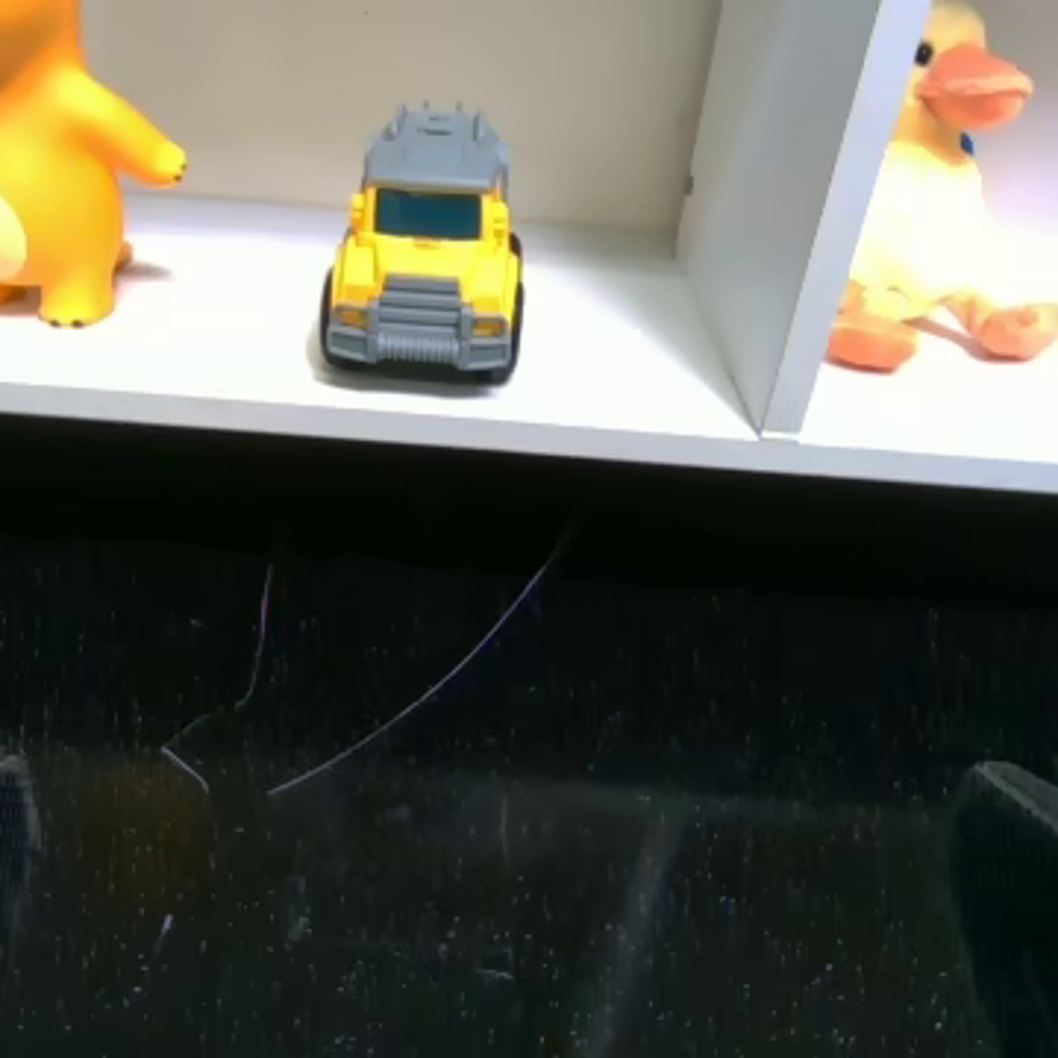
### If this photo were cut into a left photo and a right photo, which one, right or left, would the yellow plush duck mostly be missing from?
left

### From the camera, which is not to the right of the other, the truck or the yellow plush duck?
the truck

